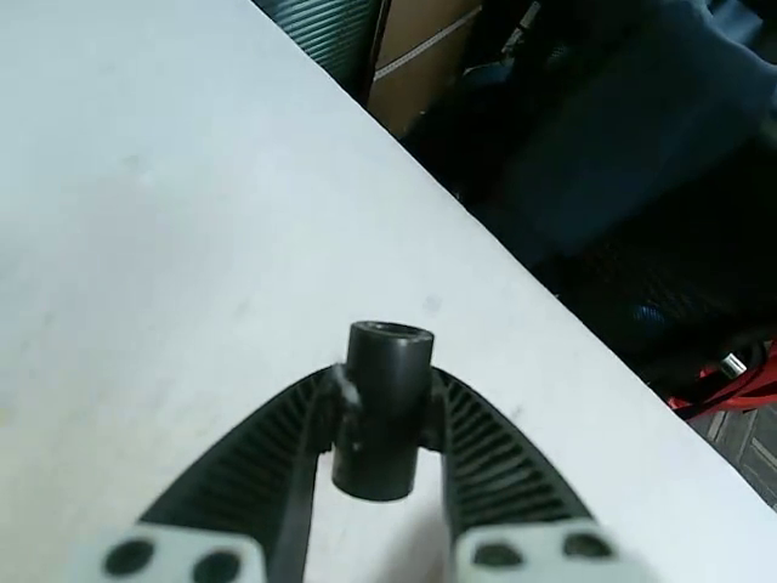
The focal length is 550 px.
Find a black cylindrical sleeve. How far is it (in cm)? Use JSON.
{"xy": [386, 425], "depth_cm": 12.4}
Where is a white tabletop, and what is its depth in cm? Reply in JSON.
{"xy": [146, 219], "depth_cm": 38.2}
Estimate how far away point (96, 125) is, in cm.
39.9
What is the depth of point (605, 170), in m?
0.560
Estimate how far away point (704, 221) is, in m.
0.549
